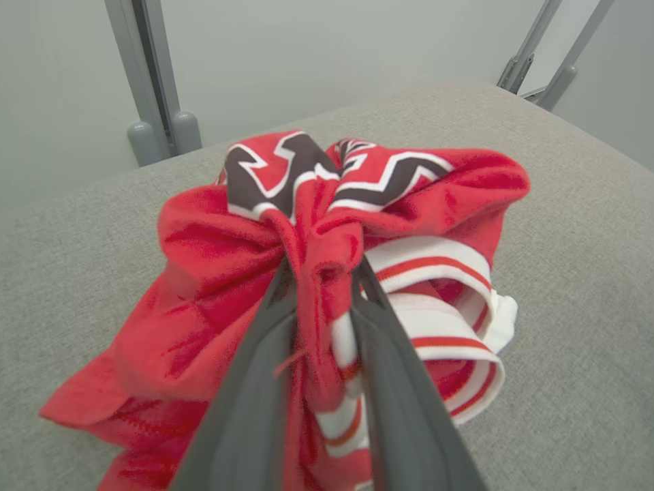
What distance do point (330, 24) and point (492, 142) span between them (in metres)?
0.388

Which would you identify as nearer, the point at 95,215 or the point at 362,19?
the point at 95,215

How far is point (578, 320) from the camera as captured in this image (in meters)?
0.223

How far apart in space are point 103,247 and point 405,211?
207 mm

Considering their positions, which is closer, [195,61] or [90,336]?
[90,336]

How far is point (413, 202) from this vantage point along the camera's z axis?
0.104m

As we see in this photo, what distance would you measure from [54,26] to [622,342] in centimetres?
62.1

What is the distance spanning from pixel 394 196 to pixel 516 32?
109.6 centimetres

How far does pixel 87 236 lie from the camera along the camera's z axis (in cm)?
22.6

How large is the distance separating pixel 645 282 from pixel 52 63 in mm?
653

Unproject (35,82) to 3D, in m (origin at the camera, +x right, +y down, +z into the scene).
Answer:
(-0.354, -0.198, 0.390)

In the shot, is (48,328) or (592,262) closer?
(48,328)

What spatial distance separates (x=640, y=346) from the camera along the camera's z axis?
21.9 centimetres

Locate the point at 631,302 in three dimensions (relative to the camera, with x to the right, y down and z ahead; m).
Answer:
(0.230, 0.043, 0.241)

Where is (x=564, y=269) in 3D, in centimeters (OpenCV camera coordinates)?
(18.2, 1.9, 24.9)

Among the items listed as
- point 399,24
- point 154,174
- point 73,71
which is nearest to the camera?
point 154,174

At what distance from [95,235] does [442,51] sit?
837 millimetres

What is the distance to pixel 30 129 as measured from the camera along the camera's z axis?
1.380ft

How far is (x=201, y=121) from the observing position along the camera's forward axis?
0.564 metres

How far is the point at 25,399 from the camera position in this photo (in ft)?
0.514

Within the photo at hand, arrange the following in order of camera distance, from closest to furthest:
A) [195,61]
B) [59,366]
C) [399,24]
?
[59,366] → [195,61] → [399,24]

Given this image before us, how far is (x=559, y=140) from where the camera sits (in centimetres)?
38.2

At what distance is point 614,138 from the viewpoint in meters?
0.857
